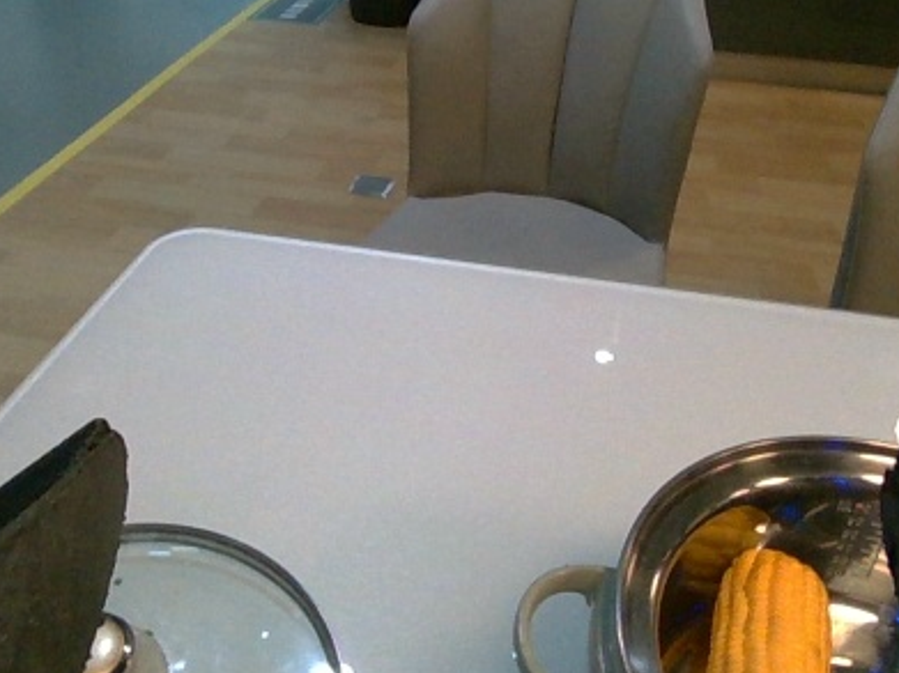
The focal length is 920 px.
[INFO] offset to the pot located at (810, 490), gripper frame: 0.170 meters to the right, 0.225 meters down and 0.231 meters forward
